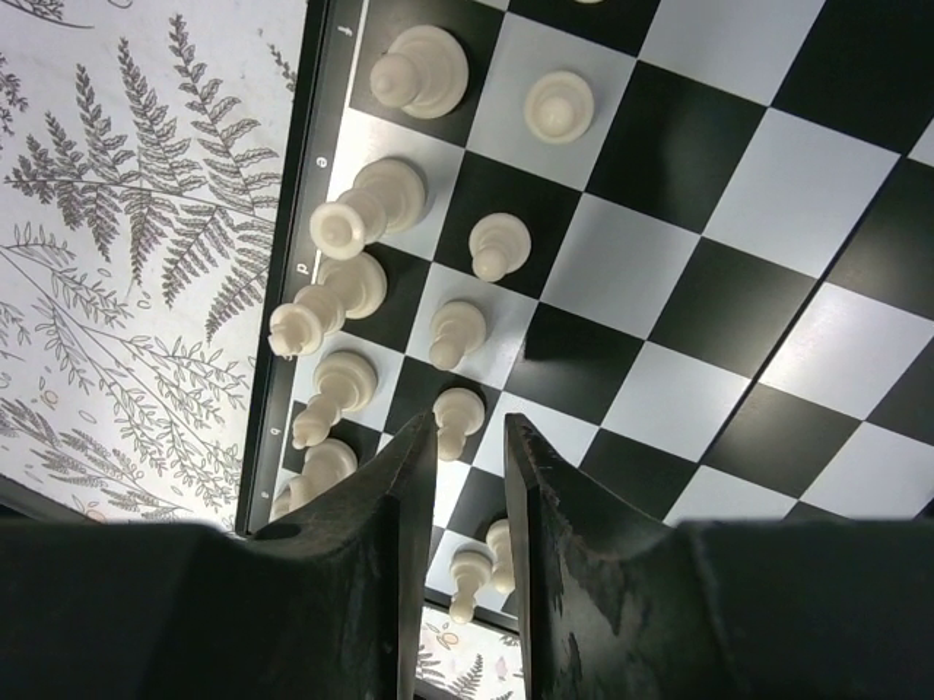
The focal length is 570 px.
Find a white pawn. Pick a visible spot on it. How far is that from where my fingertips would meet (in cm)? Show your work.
Where the fingertips would meet: pixel (466, 430), depth ≈ 14.9 cm
White pawn: pixel (456, 416), depth ≈ 17.4 cm
Ahead = object depth − fingertip depth = 17.4 − 14.9 = 2.5 cm
Right of the fingertips ≈ -0.3 cm
Down from the fingertips ≈ -0.1 cm
Straight-line distance = √(ahead² + right² + down²) = √(2.5² + (-0.3)² + (-0.1)²) = 2.5 cm
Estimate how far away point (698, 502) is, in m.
0.180
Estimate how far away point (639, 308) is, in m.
0.154
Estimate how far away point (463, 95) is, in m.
0.138
